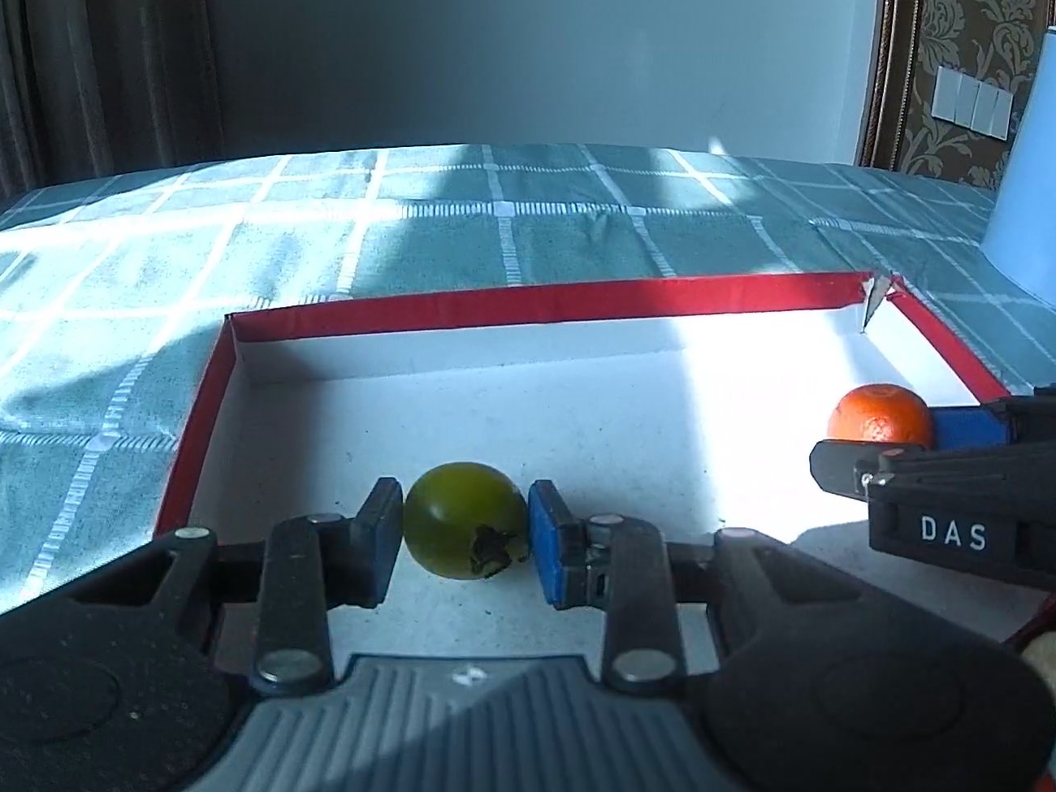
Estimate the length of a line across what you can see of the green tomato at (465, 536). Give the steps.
True size ~ 3.0 cm
Opposite edges: (462, 462), (468, 579)
Apparent size = sqrt((468 - 462)**2 + (579 - 462)**2) = 117 px
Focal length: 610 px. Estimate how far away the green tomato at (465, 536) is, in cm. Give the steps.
Depth = focal length * true size / apparent size = 610 * 3.0 / 117 = 15.6 cm
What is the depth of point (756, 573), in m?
0.078
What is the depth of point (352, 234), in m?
0.368
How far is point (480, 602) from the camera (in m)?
0.165
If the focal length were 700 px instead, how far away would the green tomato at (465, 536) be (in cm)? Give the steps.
Depth = focal length * true size / apparent size = 700 * 3.0 / 117 = 17.9 cm
